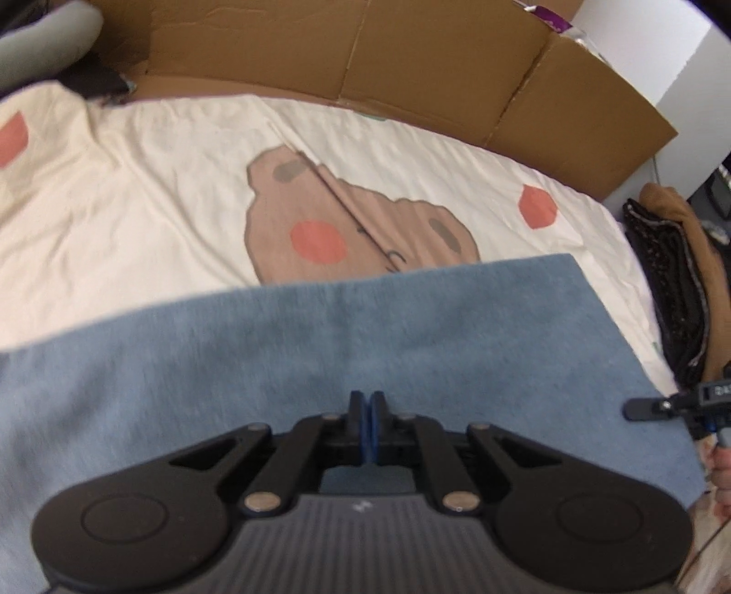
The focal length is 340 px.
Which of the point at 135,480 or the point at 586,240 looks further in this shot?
the point at 586,240

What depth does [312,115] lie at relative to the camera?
285 mm

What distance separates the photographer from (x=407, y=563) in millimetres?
42

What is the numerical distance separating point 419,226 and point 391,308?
112 mm

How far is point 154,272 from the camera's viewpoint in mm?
170

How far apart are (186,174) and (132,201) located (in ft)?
0.152

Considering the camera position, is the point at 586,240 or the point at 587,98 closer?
the point at 587,98

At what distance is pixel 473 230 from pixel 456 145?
0.138m

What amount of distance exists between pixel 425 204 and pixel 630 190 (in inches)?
14.44

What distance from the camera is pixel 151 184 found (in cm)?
19.5

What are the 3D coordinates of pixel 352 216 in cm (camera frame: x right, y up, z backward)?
(-0.8, 7.2, -23.8)

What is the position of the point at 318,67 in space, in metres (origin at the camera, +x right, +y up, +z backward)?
(-0.051, 0.284, -0.305)

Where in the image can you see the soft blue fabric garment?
(342, 348)

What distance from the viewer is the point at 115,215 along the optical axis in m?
0.174

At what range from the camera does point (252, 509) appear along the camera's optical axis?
0.179 feet

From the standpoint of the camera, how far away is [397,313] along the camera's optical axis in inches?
6.68

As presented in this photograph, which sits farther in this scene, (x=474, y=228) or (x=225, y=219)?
(x=474, y=228)

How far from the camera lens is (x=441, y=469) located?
68mm
